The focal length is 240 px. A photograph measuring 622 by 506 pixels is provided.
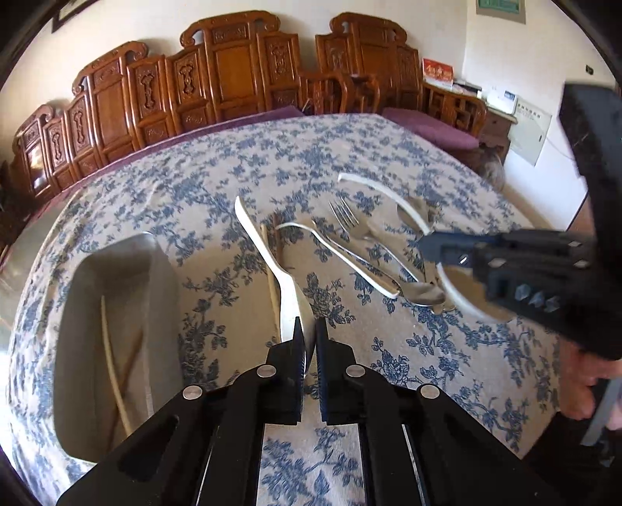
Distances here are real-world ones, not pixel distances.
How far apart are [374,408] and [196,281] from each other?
0.701ft

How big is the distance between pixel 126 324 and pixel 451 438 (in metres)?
0.267

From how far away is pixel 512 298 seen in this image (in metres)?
0.069

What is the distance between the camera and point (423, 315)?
0.642 ft

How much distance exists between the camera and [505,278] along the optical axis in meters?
0.073

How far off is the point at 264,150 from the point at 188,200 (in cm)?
19.1

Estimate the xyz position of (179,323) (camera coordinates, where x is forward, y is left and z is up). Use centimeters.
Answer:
(19.2, 12.1, -5.4)

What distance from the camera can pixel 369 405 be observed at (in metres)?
0.060

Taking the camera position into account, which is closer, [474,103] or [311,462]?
[311,462]

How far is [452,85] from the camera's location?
43.66 inches

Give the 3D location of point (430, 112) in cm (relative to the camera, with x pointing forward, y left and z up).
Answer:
(114.7, -75.7, 96.5)

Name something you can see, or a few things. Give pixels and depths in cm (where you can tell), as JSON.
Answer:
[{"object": "thin white utensil", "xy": [342, 260], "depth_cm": 23.8}, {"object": "fork", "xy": [344, 216], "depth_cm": 28.4}, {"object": "tray", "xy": [155, 280], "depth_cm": 16.5}, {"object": "white spatula", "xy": [293, 303]}]

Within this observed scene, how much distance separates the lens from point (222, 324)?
0.193 metres

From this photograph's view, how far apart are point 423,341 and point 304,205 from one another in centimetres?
21.2

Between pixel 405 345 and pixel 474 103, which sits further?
pixel 474 103

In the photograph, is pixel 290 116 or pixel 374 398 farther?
pixel 290 116

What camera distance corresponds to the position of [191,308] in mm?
203

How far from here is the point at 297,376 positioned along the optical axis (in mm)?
77
